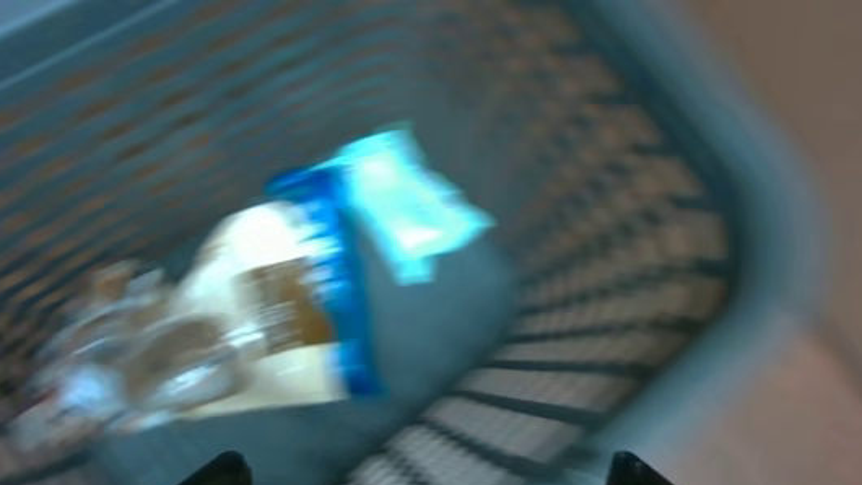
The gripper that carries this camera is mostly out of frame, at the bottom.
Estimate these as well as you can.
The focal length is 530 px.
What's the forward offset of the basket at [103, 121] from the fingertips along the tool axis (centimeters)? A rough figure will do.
Estimated 24 centimeters.

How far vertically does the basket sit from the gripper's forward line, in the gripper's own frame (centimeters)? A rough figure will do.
Estimate: 3 centimeters up.

